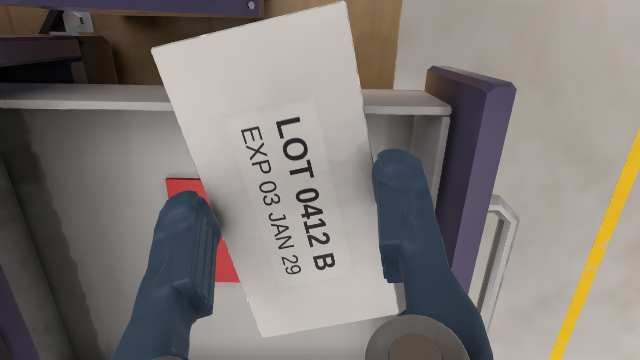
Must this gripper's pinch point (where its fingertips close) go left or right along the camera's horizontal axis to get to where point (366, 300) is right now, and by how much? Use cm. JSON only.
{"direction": "right", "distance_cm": 2.9}

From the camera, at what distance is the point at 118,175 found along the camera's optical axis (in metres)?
0.24

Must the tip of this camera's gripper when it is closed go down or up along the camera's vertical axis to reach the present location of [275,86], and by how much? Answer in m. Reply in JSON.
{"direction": "up", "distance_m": 0.035}

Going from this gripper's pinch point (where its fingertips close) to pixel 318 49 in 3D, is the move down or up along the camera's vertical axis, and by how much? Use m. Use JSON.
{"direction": "up", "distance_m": 0.045}

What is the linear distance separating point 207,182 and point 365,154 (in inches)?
2.18

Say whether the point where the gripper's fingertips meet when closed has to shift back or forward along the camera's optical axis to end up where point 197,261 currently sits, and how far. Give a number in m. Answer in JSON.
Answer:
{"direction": "back", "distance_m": 0.026}

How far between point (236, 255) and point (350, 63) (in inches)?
3.19

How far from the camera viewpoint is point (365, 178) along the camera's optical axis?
0.395 feet

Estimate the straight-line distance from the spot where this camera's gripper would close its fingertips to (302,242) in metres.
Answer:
0.02

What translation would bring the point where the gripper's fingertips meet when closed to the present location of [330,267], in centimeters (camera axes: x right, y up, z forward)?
(1.4, -2.8, 1.2)

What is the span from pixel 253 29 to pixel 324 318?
11.3cm

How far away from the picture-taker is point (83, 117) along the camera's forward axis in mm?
227

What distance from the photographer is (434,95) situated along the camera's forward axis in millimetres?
211

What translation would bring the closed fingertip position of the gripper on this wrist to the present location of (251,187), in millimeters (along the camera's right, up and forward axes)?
(-14, 3, -2)

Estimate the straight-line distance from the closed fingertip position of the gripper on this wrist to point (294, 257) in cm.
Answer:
2.6

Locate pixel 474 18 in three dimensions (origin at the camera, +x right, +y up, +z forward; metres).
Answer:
(0.491, 0.513, 1.098)

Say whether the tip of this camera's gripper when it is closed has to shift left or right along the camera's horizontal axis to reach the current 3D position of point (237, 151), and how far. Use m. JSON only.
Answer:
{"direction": "left", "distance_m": 0.018}

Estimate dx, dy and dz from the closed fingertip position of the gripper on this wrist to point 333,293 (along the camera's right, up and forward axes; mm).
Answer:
(15, -40, 17)

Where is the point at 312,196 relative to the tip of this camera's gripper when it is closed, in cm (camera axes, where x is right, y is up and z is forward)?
(0.7, 0.0, 0.0)

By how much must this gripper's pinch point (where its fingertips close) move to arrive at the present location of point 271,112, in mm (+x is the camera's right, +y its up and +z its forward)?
(-6, 28, -12)
